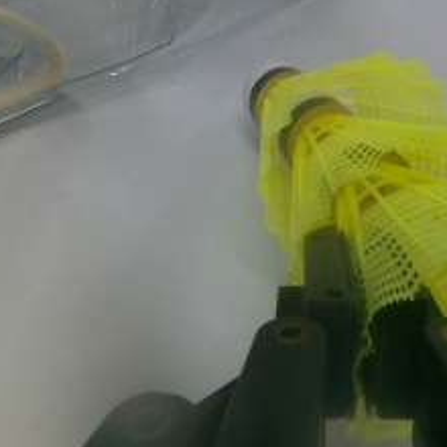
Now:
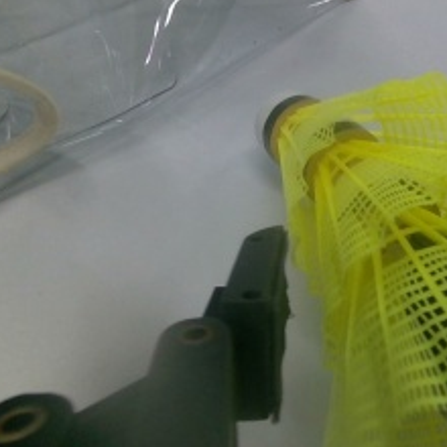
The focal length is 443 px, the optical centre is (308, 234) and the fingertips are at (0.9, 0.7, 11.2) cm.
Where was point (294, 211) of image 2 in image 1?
[266, 178]
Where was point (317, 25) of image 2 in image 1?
out of view
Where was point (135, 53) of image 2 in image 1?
[137, 9]
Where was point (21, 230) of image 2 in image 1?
[23, 159]
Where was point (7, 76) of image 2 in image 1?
[21, 22]
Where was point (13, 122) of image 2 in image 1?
[26, 62]
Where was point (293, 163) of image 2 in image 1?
[270, 133]
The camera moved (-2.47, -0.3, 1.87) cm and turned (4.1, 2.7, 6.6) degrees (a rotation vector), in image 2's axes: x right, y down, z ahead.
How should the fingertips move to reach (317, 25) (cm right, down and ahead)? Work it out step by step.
Same point in image 1: out of view, so can't triangulate
Estimated depth ≈ 23.7 cm
Right of the camera = (x - centre x) · depth / focal length = (317 - 308) · 23.7 / 443 = 0.5 cm
Down from the camera = (y - centre y) · depth / focal length = (25 - 234) · 23.7 / 443 = -11.2 cm
Offset = (right, down, depth) - fingertips = (0.5, -11.2, 23.7) - (0.9, 0.7, 11.2) = (-0.4, -11.9, 12.5) cm
Between the fingers? no
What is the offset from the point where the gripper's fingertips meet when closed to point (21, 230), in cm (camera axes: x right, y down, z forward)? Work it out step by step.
Same point in image 1: (23, 159)
Lens distortion: small
With the camera's turn undone = (23, 159) rotated by (-4.1, -2.7, -6.6) degrees = (-10, 224)
Parallax in x = -10 - 21 = -31 px
Pixels from centre = -10 - 308 = -318 px
Depth = (focal length · move right - pixels from centre · move ahead) / parallax = (443 · (-2.47) - (-318) · 1.87) / (-31) = (-1094.21 - (-594.66)) / (-31) = -499.55 / (-31) = 16.1 cm
Right of the camera = (x - centre x) · depth / focal length = (21 - 308) · 16.1 / 443 = -10.4 cm
Down from the camera = (y - centre y) · depth / focal length = (230 - 234) · 16.1 / 443 = -0.1 cm
Offset = (right, down, depth) - fingertips = (-10.4, -0.1, 16.1) - (0.9, 0.7, 11.2) = (-11.3, -0.8, 4.9) cm
Between the fingers? no
